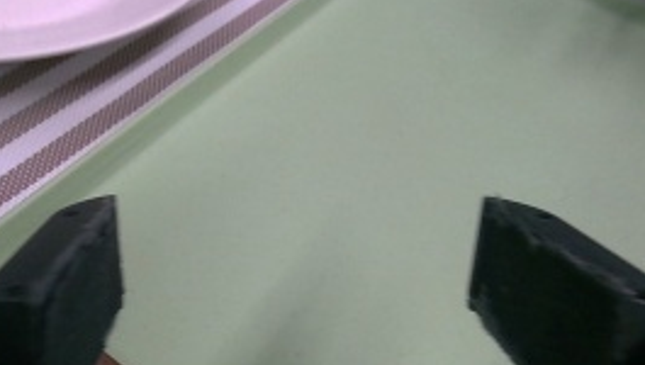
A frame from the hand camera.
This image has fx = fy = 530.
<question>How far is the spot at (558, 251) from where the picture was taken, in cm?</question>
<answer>8.3 centimeters</answer>
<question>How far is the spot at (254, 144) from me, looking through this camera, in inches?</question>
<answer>8.6 inches</answer>
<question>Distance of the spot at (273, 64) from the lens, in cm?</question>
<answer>25.3 centimeters</answer>
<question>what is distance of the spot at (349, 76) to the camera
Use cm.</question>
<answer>26.1 centimeters</answer>
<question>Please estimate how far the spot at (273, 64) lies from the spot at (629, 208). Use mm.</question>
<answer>169 millimeters</answer>
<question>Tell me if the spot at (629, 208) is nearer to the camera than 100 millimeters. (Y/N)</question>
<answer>N</answer>
